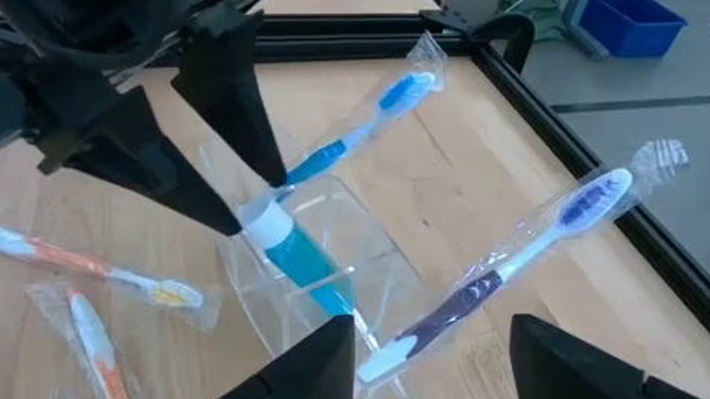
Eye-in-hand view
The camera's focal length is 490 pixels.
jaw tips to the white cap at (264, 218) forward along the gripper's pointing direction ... 10.7 cm
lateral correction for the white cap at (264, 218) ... 6.3 cm to the left
